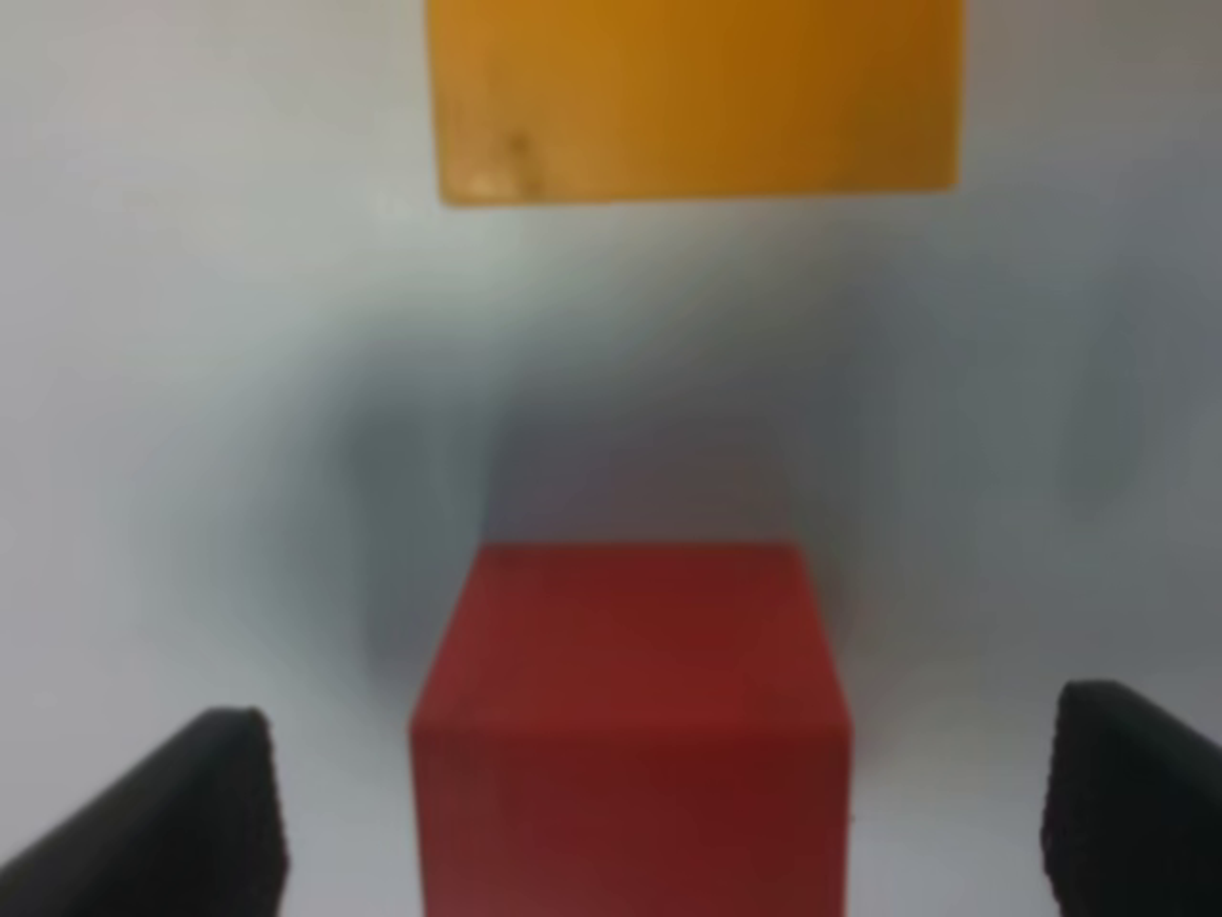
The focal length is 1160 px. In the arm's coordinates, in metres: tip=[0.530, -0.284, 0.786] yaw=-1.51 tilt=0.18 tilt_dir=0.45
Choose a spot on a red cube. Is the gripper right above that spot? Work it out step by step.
Red cube: at (631, 726)
Spot straight below the gripper: (639, 749)
Gap right in the image ~ 0.000 m
Gap up in the image ~ 0.013 m
Image right, in the arm's axes = (cos(yaw), sin(yaw)) = (cos(-1.51), sin(-1.51)) = (0.061, -0.998)
Image up, in the arm's axes = (-sin(yaw), cos(yaw)) = (0.998, 0.061)
Move = gap right * image right + gap up * image up = 0.000 * (0.061, -0.998) + 0.013 * (0.998, 0.061) = (0.013, 0.001) m
New position = tip + move = (0.530, -0.284) + (0.013, 0.001) = (0.543, -0.283) m
Length of the move = sqrt(0.013**2 + 0.001**2) = 0.013 m
Lined up (within 0.02 m)? 0.013 < 0.02, so yes
